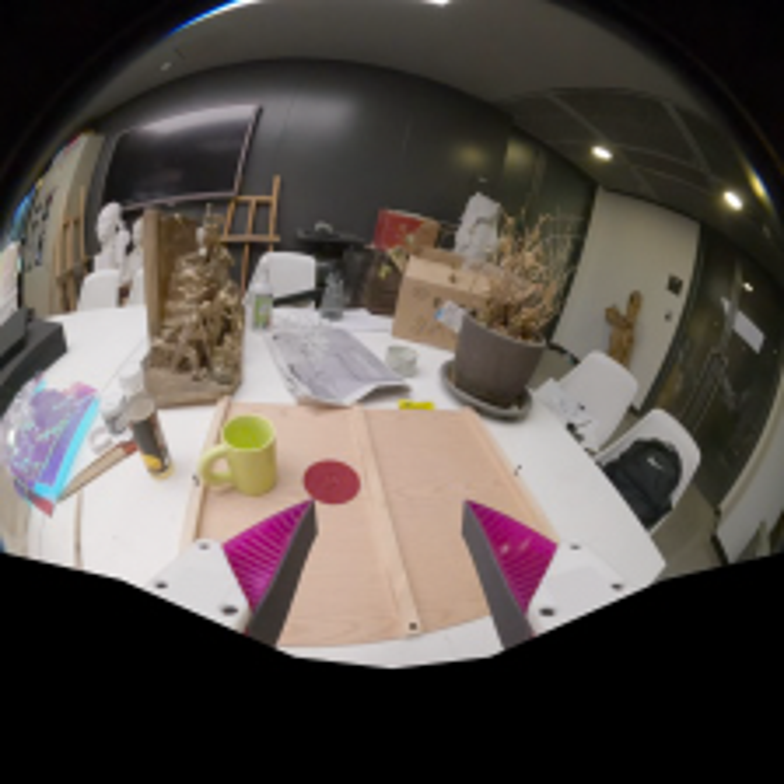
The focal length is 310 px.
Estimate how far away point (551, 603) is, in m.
0.062
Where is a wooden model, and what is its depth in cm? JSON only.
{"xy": [190, 260], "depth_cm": 57.0}
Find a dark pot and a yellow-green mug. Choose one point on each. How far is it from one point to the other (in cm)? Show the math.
Dark pot: at (495, 369), depth ≈ 68.0 cm
Yellow-green mug: at (246, 470), depth ≈ 36.7 cm
Offset across the image ≈ 45.9 cm
Depth offset = 68.0 - 36.7 = 31.3 cm
Total distance = sqrt(offset across the image^2 + depth offset^2) = sqrt(45.9^2 + 31.3^2) = 55.6 cm
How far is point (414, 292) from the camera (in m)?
0.943
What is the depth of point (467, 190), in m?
2.281
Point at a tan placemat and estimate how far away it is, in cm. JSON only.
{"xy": [393, 561], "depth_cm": 35.0}
